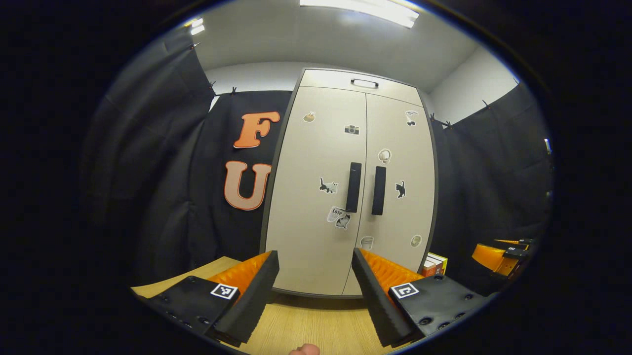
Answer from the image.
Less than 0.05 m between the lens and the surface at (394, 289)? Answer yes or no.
no
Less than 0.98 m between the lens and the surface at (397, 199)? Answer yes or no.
yes
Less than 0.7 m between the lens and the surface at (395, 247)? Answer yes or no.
yes
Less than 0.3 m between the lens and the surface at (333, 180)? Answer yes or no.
no
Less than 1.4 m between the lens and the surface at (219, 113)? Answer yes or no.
yes
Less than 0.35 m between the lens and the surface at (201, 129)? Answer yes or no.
no
